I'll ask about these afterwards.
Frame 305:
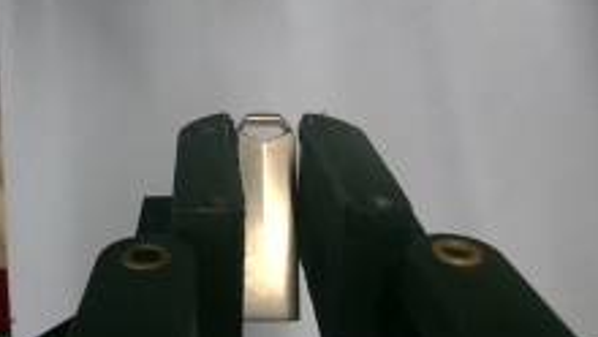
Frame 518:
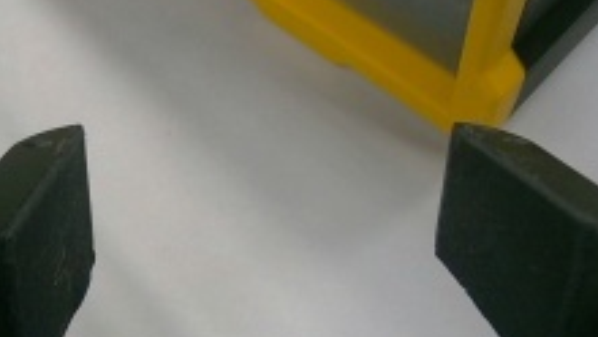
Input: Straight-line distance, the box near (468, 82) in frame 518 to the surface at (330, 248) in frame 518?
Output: Around 84 mm.
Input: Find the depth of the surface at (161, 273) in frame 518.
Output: Around 249 mm.
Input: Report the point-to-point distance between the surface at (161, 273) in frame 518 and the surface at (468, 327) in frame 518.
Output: The distance is about 124 mm.
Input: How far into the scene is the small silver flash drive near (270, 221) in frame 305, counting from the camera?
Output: The depth is 95 mm.
